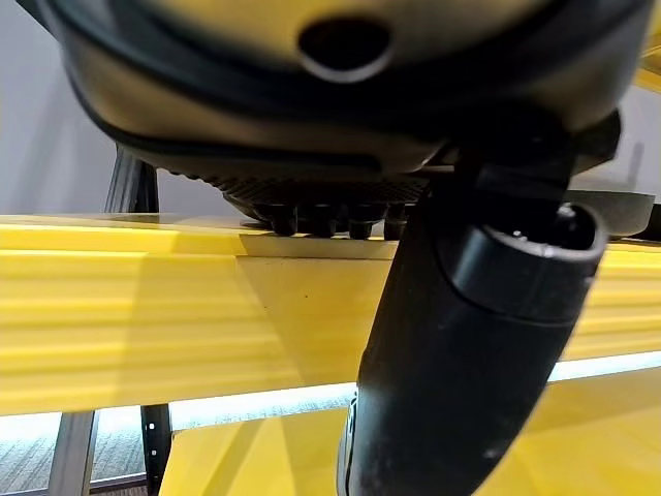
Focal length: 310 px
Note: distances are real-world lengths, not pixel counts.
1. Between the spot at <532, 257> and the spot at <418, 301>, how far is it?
roughly 2 cm
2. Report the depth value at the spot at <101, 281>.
roughly 9 cm
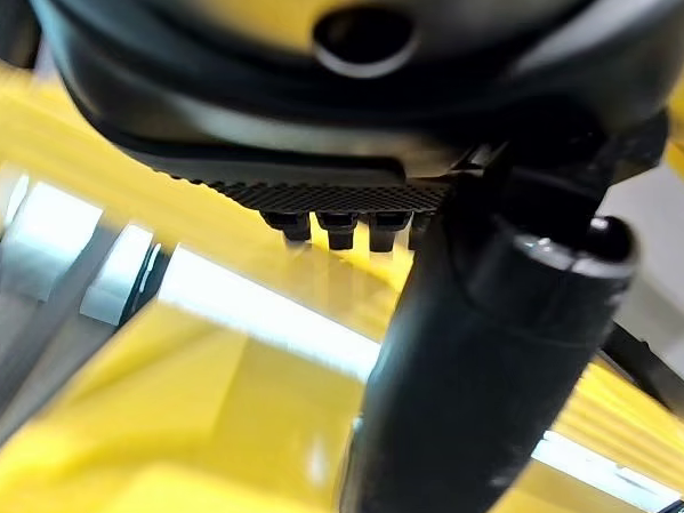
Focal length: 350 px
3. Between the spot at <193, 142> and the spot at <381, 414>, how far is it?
roughly 7 cm
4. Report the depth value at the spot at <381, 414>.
roughly 8 cm
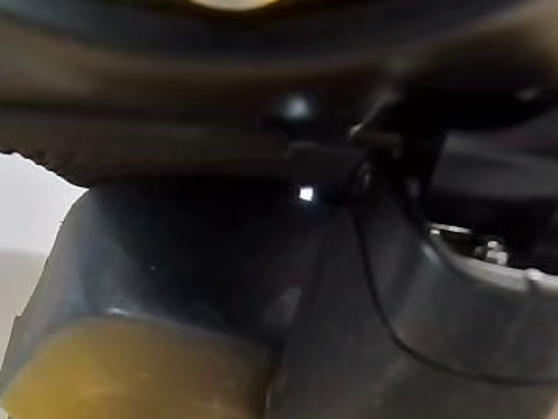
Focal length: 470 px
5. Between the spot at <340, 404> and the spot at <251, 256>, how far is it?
roughly 3 cm
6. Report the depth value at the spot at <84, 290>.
roughly 8 cm
